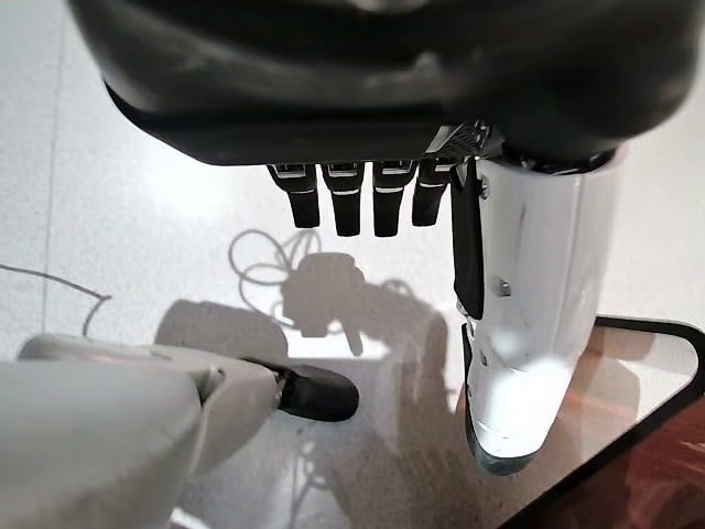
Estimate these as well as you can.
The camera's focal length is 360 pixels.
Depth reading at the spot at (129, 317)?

19.5 in.

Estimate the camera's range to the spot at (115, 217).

20.6 in.

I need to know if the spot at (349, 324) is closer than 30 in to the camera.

Yes.

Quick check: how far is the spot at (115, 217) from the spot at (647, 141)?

37.0 in.

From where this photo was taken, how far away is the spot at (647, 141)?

27.2 in.

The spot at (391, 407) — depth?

20.5 in.

